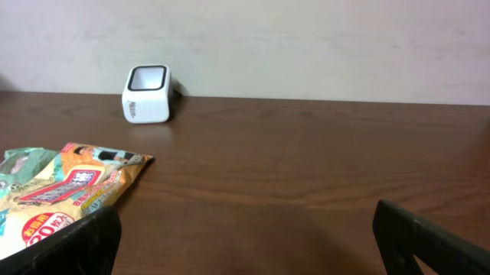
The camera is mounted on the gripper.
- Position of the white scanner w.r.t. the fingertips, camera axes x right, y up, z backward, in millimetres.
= (-180, 115, -373)
